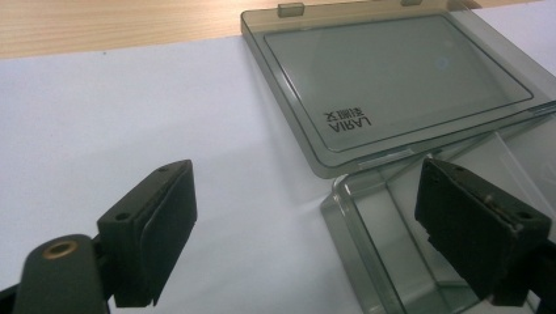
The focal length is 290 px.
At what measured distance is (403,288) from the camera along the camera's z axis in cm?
14.9

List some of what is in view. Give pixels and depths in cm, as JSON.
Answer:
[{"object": "lid", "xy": [392, 77], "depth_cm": 21.0}]

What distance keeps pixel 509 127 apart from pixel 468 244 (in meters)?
0.117

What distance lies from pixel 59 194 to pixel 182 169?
0.090m

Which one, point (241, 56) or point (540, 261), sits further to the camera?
point (241, 56)

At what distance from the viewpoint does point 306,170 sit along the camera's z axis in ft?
0.545

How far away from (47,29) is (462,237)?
0.272 meters

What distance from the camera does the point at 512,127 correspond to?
0.502 feet

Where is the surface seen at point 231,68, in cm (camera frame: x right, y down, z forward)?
(-3.1, -5.9, 18.7)

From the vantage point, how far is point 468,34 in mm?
252

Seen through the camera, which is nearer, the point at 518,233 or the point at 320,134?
the point at 518,233

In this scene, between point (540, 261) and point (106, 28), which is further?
point (106, 28)

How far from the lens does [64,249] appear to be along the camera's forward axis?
6.1 centimetres

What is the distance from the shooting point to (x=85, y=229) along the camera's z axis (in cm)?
13.2

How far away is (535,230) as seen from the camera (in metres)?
0.061

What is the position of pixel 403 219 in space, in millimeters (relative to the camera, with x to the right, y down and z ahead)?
(73, 36, 165)

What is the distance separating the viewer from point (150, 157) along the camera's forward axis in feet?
0.500

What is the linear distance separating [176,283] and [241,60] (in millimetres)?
139
